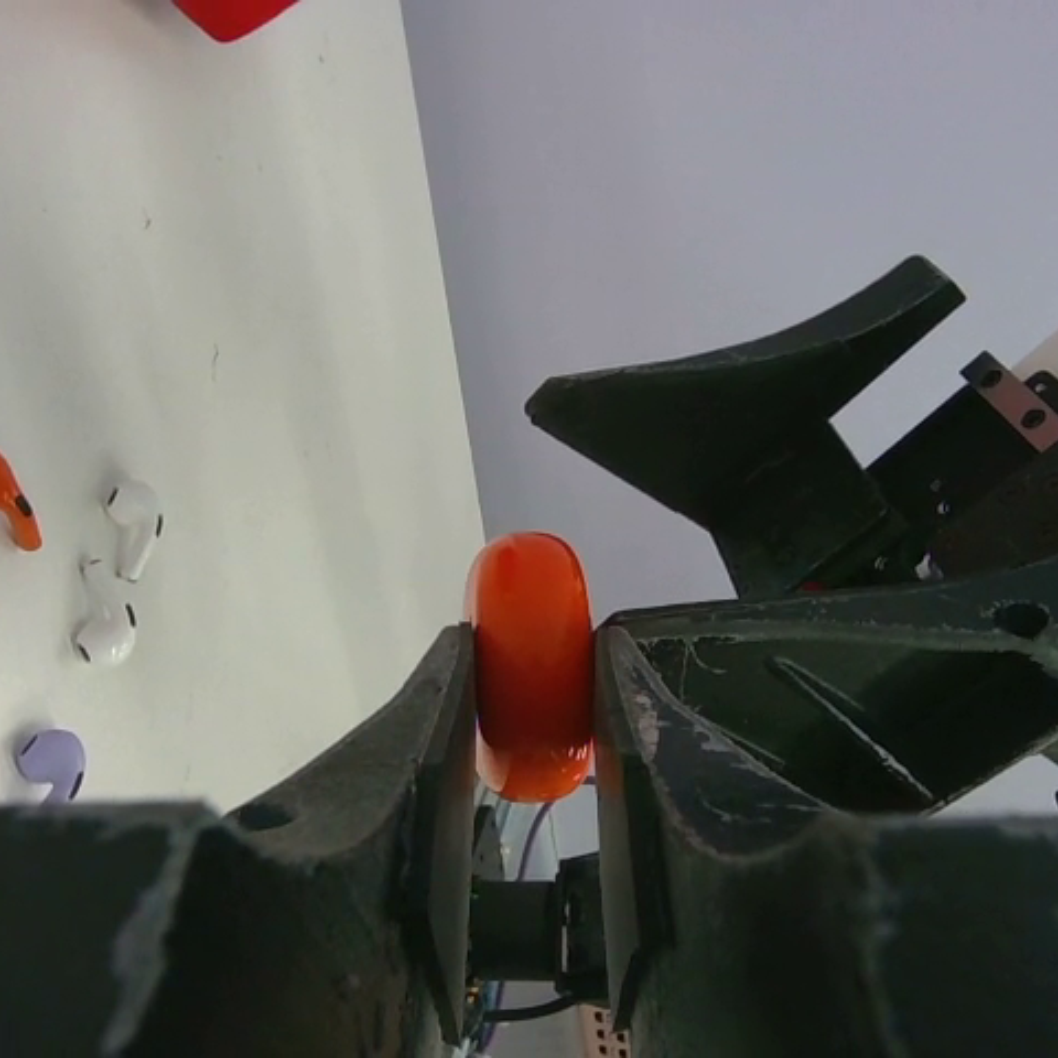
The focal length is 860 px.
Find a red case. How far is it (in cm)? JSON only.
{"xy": [532, 640], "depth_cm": 13.9}
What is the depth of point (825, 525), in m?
0.239
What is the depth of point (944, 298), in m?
0.232
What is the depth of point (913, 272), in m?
0.239
